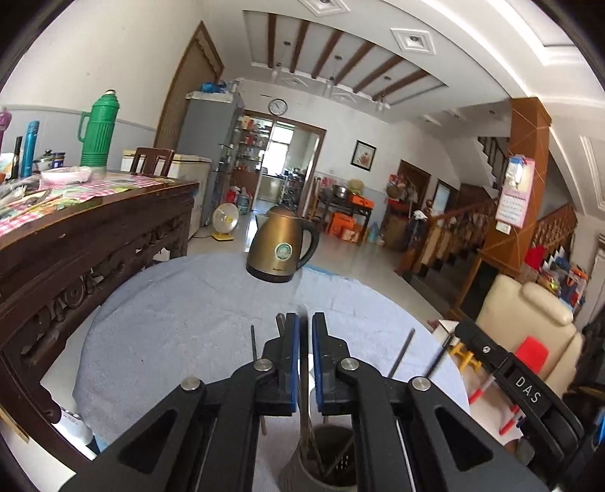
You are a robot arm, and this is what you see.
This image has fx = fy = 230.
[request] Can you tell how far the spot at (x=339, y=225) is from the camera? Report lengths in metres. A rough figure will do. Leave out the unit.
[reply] 4.3
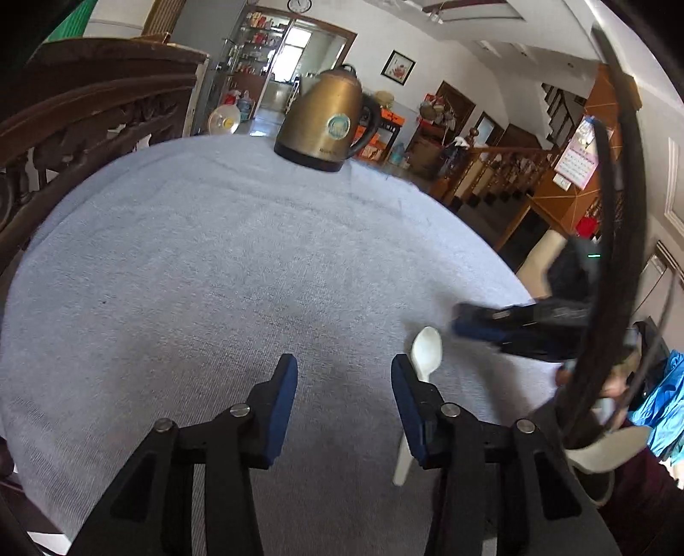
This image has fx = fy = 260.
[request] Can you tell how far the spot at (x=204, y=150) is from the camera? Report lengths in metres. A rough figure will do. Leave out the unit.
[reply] 0.4
